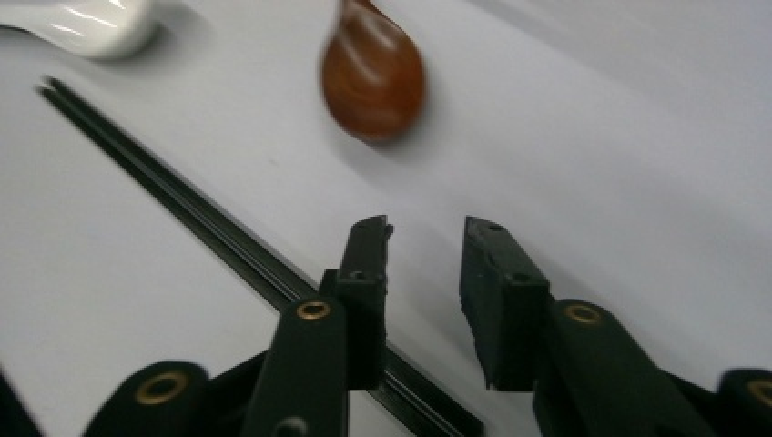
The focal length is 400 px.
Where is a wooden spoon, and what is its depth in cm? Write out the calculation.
Position in the image: (374, 77)
Edges: (321, 71), (425, 71)
Span in pixels = 425 − 321 = 104 px
Physical span ≈ 4.0 cm
Distance from the camera = focal length × physical span ÷ span in pixels = 400 × 4.0 ÷ 104 = 15.4 cm
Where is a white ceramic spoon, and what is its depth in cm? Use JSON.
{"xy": [86, 22], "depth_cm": 17.9}
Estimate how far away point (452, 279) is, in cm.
13.1
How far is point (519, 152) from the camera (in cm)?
14.4
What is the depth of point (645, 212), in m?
0.130
